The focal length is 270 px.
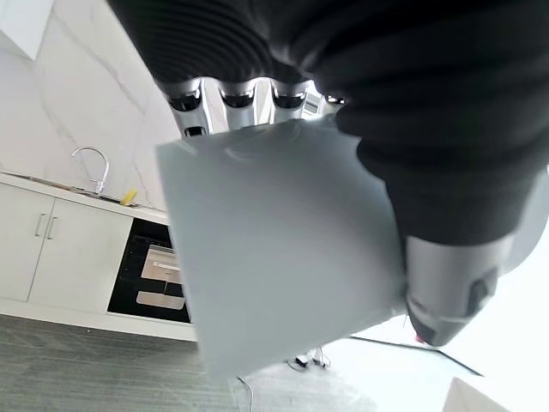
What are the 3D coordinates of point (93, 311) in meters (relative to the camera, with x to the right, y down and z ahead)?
(-1.085, 0.522, 1.551)

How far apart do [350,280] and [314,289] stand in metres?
0.011

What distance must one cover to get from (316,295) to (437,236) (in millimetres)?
37

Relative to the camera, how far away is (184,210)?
3.19 inches

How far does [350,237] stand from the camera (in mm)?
83

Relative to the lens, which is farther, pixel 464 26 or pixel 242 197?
pixel 242 197

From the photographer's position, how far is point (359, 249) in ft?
0.269

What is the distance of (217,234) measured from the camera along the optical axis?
80 mm

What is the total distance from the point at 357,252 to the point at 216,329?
0.048 m

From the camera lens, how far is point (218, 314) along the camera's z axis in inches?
3.10

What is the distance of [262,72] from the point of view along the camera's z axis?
9.5 centimetres

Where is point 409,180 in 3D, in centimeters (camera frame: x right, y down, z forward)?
(2.8, -0.9, 5.8)

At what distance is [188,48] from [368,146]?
0.059 meters

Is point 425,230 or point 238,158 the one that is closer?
point 425,230

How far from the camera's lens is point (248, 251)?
0.262 ft

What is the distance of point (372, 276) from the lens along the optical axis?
81mm

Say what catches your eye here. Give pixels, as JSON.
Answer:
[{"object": "cup", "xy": [275, 249]}, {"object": "dishwasher", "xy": [153, 278]}]

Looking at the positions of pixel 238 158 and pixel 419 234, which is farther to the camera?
pixel 238 158
